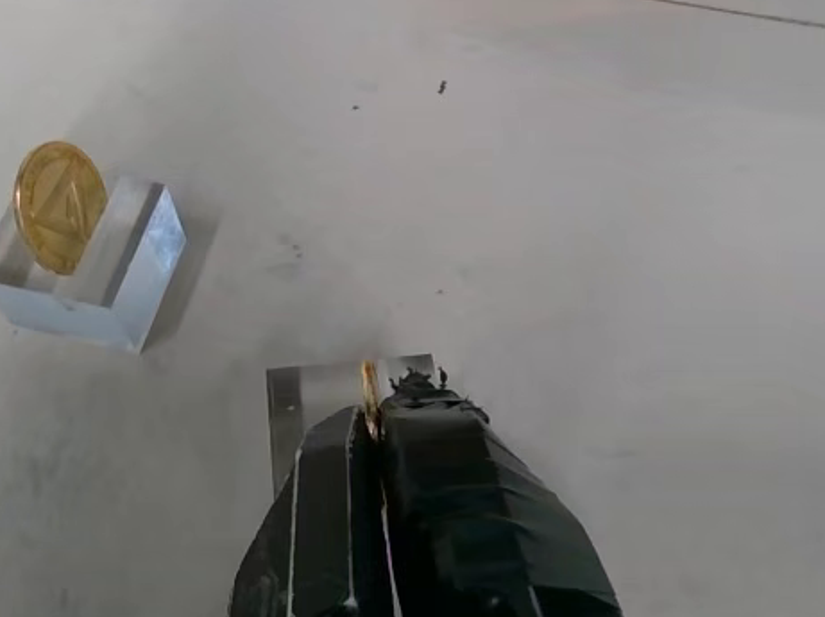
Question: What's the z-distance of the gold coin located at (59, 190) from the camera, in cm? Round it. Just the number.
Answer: 13

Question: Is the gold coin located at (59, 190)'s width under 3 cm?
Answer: Yes

